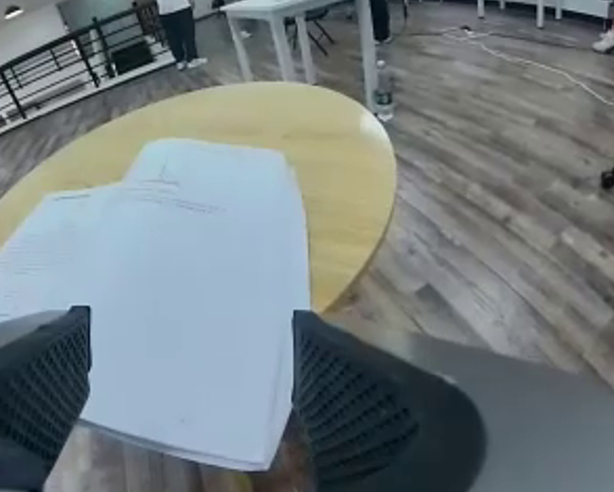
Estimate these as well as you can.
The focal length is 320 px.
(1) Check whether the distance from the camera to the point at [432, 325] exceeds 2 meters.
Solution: no
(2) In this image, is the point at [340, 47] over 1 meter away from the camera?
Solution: yes
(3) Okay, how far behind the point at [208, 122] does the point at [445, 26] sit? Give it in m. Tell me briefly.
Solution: My estimate is 2.48 meters.
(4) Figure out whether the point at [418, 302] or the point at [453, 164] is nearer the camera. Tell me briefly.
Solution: The point at [418, 302], it seems.
